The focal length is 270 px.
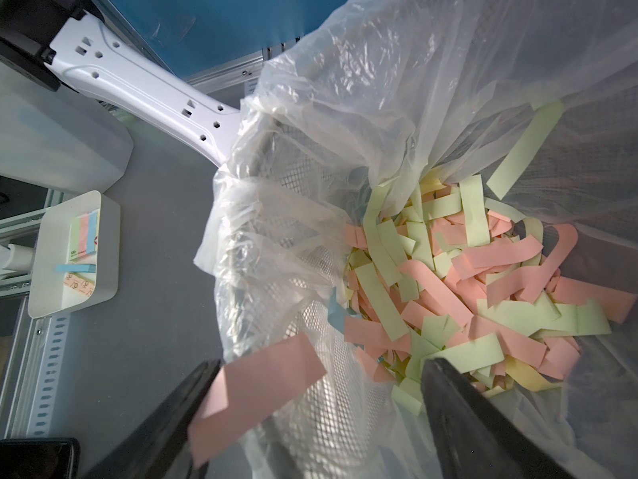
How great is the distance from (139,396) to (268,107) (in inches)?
18.96

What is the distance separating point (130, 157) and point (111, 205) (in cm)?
11.5

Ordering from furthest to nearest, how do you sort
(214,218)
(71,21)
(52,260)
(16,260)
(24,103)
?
(16,260) → (52,260) → (24,103) → (71,21) → (214,218)

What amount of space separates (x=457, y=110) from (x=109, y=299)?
0.584 metres

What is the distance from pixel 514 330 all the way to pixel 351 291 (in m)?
0.141

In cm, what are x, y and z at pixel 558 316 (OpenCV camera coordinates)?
(19.1, 5.7, 21.7)

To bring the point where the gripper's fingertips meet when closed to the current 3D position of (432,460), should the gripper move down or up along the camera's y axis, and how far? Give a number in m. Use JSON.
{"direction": "down", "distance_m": 0.068}

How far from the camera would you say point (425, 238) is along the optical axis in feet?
0.895

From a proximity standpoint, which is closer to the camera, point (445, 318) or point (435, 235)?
point (445, 318)

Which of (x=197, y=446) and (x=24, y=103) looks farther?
(x=24, y=103)

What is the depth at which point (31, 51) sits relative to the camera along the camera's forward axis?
0.226 meters

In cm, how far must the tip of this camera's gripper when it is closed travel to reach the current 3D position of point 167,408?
4.7

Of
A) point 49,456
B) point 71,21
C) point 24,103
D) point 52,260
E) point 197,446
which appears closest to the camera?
point 197,446

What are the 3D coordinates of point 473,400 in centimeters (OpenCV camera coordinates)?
(4.0, 3.9, 7.2)

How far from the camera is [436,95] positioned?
0.514ft

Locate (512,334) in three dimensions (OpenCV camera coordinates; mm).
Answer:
(161, 73, 229)

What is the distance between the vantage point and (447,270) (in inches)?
9.82

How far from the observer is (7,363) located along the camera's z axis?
0.482m

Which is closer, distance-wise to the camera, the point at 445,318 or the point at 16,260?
the point at 445,318

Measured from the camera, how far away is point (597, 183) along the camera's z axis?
7.05 inches

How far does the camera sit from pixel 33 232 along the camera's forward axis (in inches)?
22.08

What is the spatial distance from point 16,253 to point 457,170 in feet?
2.608

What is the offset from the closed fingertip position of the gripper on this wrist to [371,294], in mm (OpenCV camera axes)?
(51, 4, 167)

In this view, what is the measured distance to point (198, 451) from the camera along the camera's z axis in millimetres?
76

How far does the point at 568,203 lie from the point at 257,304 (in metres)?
0.243

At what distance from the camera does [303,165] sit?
149 mm

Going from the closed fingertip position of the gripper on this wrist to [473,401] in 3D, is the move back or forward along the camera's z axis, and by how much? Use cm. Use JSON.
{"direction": "back", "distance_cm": 2.6}
